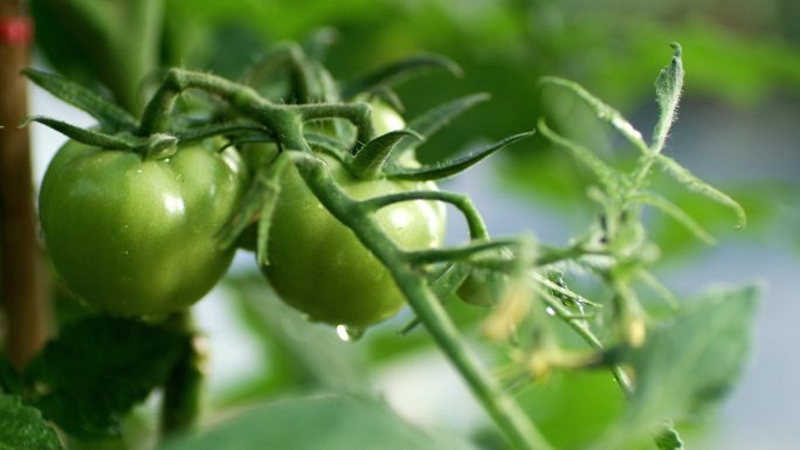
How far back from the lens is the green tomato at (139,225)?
395 mm
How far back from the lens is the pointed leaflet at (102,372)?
463 mm
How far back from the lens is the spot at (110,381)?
463 mm
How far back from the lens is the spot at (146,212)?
394 mm
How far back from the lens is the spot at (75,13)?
570 mm
